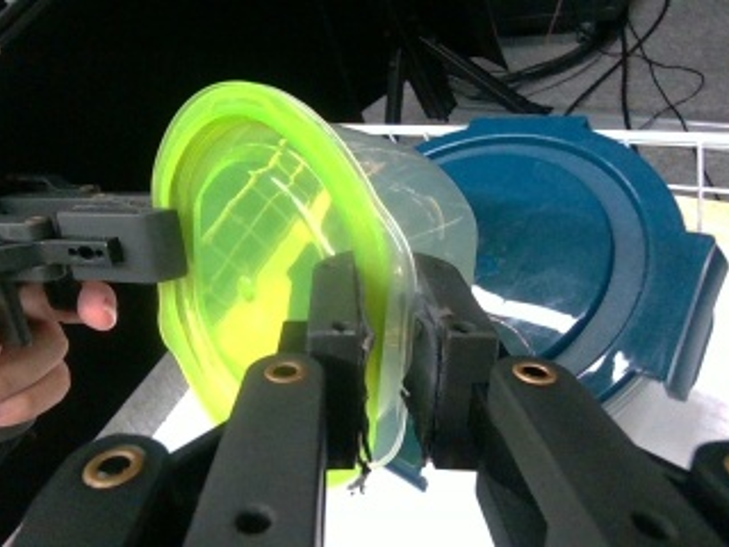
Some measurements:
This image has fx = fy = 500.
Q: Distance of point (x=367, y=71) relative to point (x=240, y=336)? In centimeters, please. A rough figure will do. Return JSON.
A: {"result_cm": 161}
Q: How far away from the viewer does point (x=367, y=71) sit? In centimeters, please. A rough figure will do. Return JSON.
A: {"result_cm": 162}
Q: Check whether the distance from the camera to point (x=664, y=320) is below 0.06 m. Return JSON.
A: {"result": false}
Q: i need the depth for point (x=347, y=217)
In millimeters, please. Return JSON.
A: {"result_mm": 99}
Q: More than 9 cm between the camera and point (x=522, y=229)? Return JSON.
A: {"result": true}
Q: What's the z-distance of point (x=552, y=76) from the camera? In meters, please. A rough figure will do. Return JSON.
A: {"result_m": 1.62}
